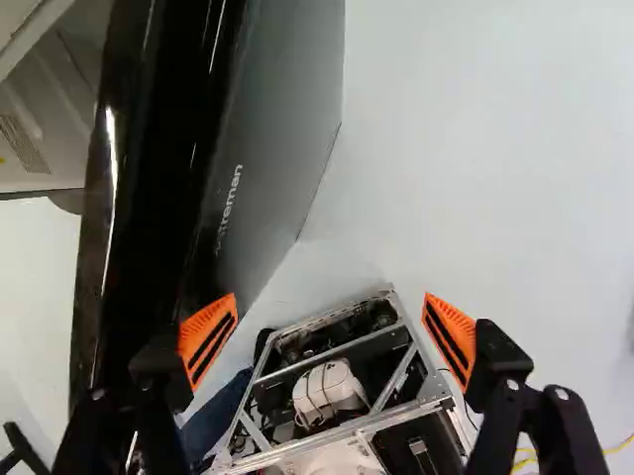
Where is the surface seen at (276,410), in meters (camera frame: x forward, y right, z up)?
(0.681, -0.143, -0.469)

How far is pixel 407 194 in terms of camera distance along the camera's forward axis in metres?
0.87

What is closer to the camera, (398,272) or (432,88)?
(432,88)

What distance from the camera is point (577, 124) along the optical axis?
0.78 metres

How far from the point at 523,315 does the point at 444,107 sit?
891 mm

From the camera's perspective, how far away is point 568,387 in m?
1.07

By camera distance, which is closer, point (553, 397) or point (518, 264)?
point (553, 397)

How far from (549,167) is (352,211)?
2.340ft

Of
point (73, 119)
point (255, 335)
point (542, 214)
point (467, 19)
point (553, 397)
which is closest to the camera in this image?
point (553, 397)

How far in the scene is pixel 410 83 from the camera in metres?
0.77

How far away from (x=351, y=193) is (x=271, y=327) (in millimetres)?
673

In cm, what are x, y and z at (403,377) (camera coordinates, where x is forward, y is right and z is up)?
(52.0, 17.0, -28.5)

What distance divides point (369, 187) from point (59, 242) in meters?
1.34

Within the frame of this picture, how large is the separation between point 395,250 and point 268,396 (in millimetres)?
657

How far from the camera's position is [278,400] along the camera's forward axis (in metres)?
0.69

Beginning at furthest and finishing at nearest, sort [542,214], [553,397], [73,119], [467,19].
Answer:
1. [542,214]
2. [467,19]
3. [73,119]
4. [553,397]

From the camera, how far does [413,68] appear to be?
759mm

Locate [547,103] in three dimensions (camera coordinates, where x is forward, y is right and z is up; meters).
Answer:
(0.768, 0.740, 0.486)

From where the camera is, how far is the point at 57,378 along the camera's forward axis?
118.9 cm

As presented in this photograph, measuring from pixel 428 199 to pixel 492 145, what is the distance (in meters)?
0.27

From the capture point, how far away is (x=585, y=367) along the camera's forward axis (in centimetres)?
104.2

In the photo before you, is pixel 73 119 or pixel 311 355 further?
pixel 311 355

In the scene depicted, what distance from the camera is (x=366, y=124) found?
2.664 feet
